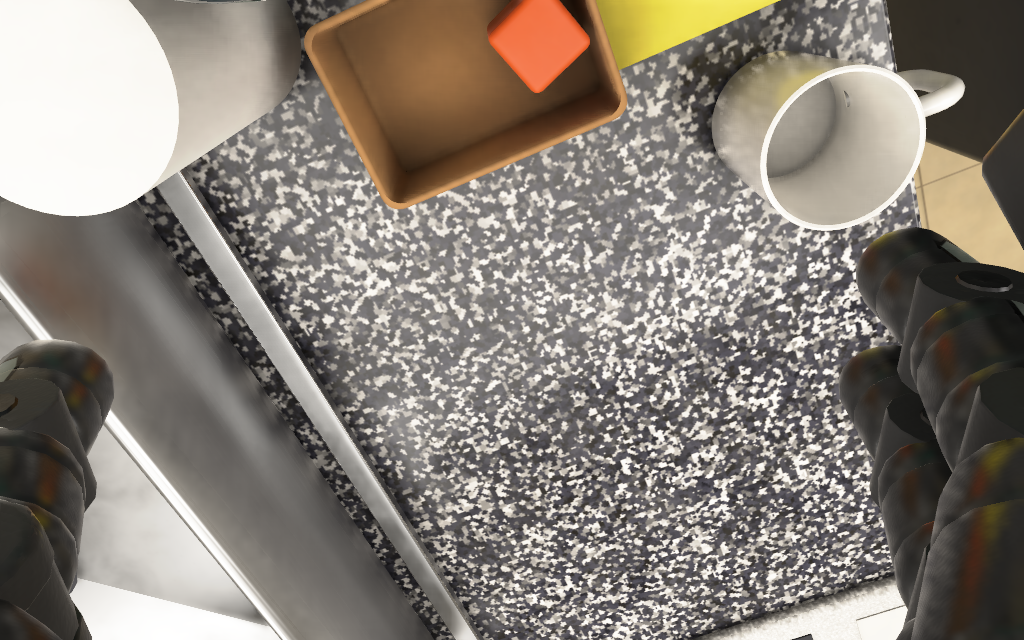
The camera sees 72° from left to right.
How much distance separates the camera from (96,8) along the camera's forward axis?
23.1 centimetres

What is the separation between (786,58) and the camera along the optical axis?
39.5cm

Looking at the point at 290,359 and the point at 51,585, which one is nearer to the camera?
the point at 51,585

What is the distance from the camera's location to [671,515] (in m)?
0.585

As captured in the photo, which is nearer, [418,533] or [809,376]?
[809,376]

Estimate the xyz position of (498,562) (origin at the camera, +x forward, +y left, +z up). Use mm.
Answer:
(600, 11, -206)

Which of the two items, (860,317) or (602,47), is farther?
(860,317)

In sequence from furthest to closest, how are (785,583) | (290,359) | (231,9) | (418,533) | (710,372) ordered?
(785,583), (418,533), (710,372), (290,359), (231,9)

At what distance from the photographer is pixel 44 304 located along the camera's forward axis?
34.2 cm

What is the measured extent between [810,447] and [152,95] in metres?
0.512

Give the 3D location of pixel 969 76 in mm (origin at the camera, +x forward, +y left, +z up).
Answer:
(779, -504, 268)

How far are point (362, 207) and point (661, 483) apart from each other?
319 mm

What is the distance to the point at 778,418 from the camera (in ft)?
1.794

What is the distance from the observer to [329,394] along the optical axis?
0.520 m

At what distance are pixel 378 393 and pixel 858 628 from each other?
1.567 feet

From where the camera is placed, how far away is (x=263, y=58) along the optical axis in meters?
0.342

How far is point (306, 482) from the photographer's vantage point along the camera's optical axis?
0.519 m

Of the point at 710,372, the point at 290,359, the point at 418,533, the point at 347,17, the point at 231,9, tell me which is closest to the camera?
the point at 231,9

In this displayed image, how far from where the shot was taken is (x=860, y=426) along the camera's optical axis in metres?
0.123

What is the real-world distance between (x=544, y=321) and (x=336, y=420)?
6.63 inches

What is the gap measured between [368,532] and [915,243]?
53.4cm

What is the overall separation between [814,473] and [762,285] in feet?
0.593

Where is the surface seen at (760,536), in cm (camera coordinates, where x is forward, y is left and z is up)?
(60.0, -21.1, -18.4)
